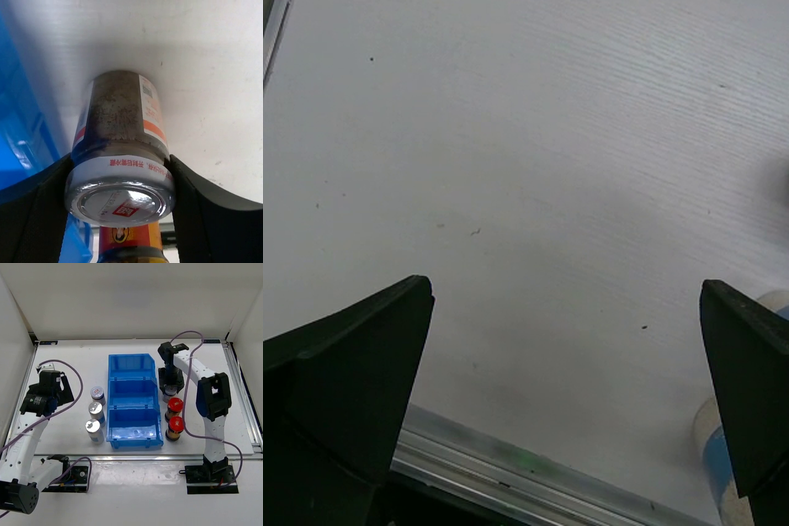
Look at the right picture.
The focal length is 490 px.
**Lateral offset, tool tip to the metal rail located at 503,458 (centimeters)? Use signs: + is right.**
-5.3

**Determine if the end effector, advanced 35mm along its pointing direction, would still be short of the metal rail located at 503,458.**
no

